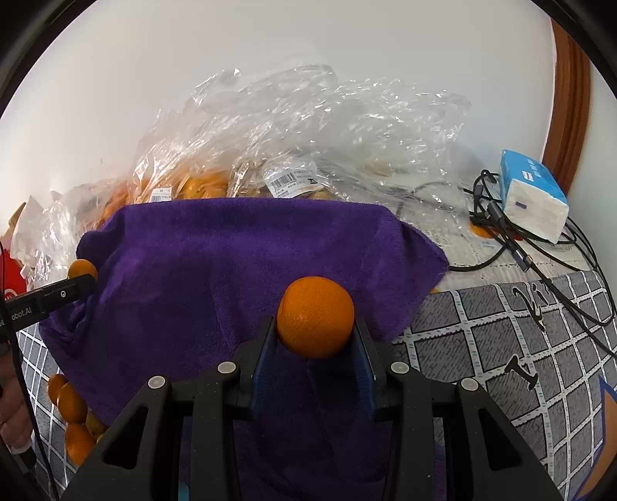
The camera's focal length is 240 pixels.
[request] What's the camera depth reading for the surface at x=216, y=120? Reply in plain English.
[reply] 25.2 centimetres from the camera.
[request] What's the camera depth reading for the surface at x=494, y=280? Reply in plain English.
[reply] 15.7 centimetres from the camera.
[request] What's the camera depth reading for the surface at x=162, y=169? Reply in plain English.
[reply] 26.6 centimetres from the camera.
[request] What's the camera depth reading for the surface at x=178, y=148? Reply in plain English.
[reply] 26.3 centimetres from the camera.
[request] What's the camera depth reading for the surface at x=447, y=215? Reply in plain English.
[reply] 21.6 centimetres from the camera.
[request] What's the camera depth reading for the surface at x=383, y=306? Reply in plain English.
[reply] 12.5 centimetres from the camera.
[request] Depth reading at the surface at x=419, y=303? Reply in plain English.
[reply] It's roughly 15.5 centimetres from the lens.
